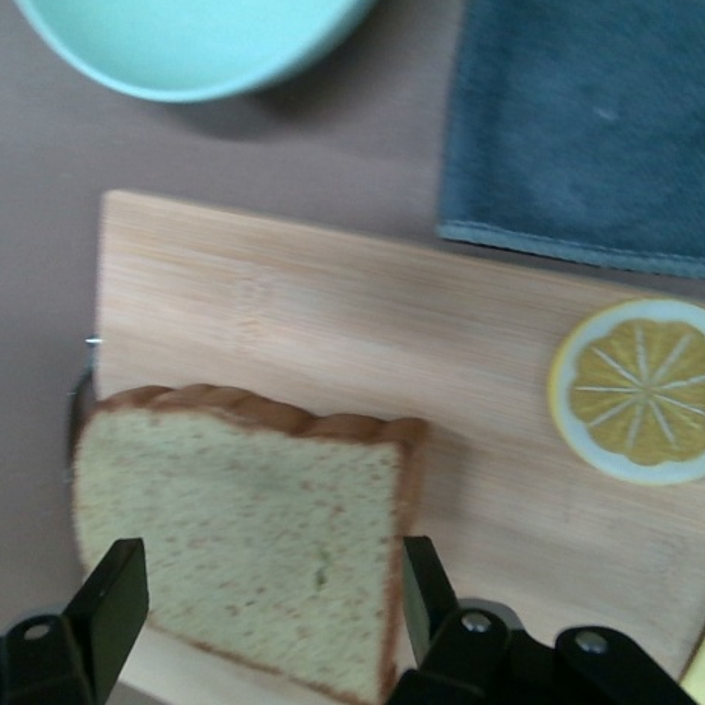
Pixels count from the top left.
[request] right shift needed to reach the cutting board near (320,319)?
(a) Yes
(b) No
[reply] a
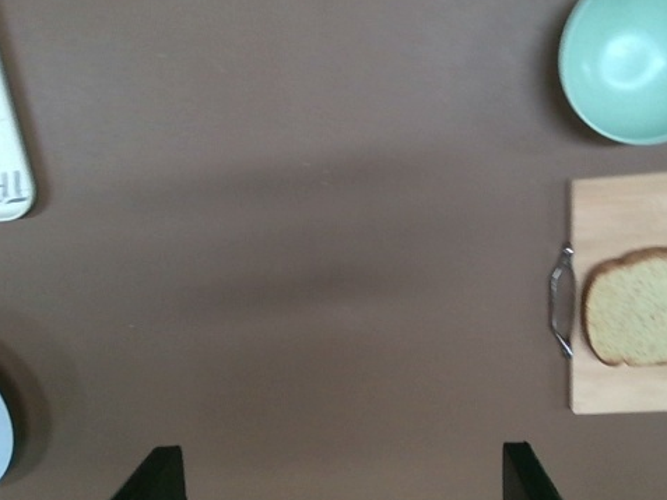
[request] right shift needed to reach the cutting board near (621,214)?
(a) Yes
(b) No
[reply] a
